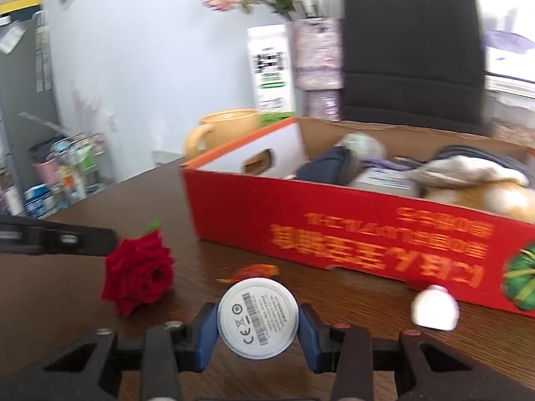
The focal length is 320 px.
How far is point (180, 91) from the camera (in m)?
1.044
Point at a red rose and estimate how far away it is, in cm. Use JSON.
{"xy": [140, 269], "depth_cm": 21.3}
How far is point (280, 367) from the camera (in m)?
0.168
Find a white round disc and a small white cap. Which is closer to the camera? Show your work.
White round disc: at (256, 316), depth: about 12.5 cm
Small white cap: at (434, 306), depth: about 17.3 cm
Comparison: 12.5 < 17.3
Closer: white round disc
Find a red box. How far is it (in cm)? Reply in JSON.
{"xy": [366, 243], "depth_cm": 20.7}
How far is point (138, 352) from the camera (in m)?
0.085
